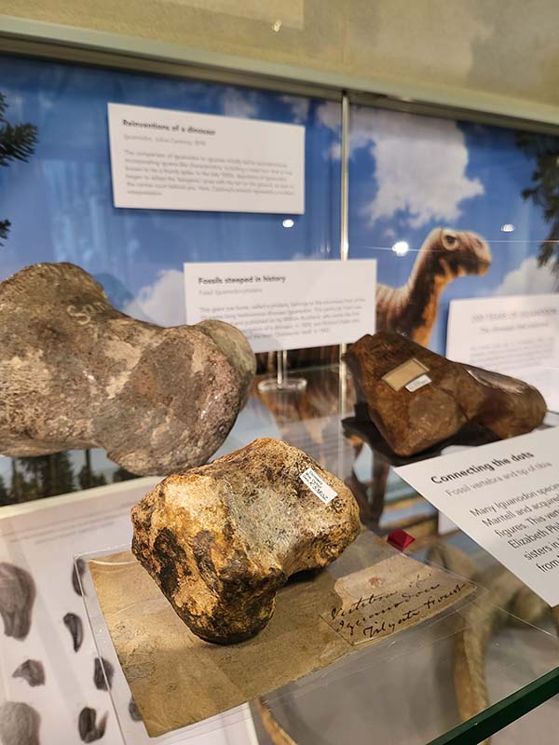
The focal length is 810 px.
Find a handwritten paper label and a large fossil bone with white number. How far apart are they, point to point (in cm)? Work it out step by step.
Handwritten paper label: at (391, 599), depth ≈ 43.8 cm
Large fossil bone with white number: at (240, 535), depth ≈ 38.9 cm
Gap in the image plane ≈ 9.1 cm
Depth gap = 43.8 - 38.9 = 4.9 cm
Straight-line distance = sqrt(gap in the image plane^2 + depth gap^2) = sqrt(9.1^2 + 4.9^2) = 10.3 cm
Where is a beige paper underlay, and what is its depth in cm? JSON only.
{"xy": [259, 661], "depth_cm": 39.6}
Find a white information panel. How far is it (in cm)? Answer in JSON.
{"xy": [204, 161], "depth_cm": 64.7}
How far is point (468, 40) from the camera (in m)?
0.728
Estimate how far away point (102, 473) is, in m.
0.583
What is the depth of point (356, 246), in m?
0.743
